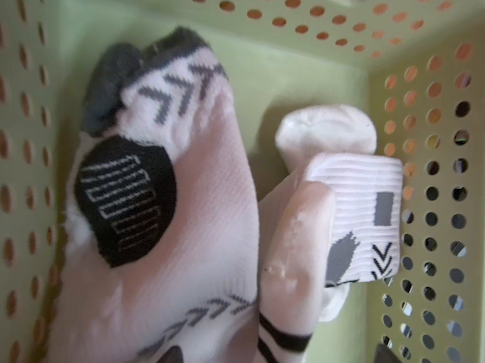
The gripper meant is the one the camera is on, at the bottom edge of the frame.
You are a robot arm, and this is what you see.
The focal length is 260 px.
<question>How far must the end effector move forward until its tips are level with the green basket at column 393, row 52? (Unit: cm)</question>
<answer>13.6 cm.</answer>
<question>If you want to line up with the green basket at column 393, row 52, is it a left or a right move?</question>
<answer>Right.</answer>
